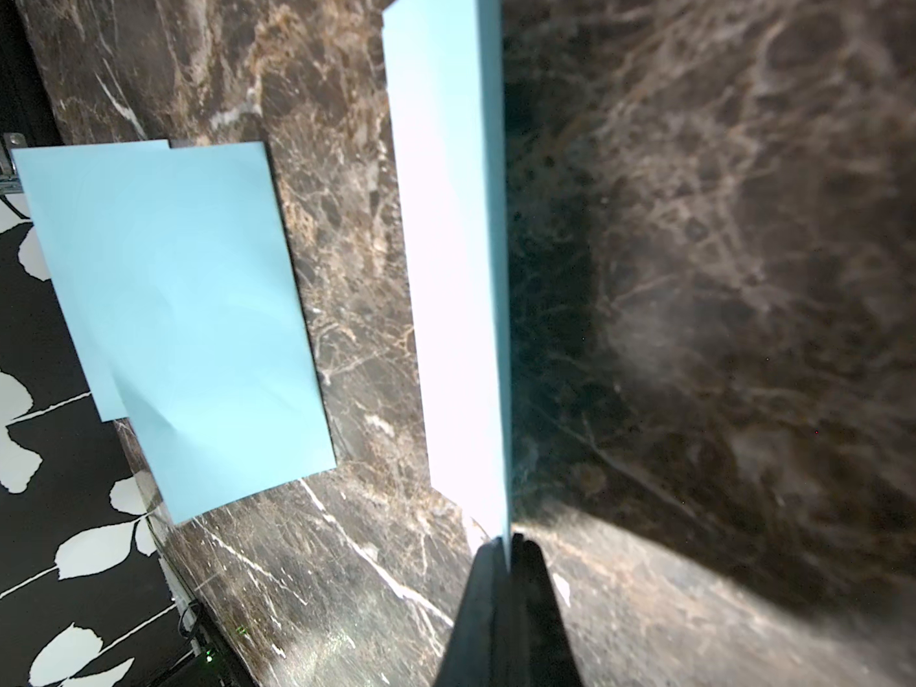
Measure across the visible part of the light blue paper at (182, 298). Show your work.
True size: about 11.7 cm
Endpoints: (138, 152), (242, 496)
Size in the image = sqrt((242 - 138)^2 + (496 - 152)^2) = 359 px
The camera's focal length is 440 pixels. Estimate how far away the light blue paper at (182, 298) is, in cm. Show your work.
Depth = focal length * true size / size in the image = 440 * 11.7 / 359 = 14.3 cm
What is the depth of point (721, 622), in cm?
8.9
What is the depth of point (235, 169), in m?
0.14
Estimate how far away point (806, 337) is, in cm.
6.6
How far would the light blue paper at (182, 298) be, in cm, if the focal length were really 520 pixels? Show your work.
Depth = focal length * true size / size in the image = 520 * 11.7 / 359 = 16.9 cm
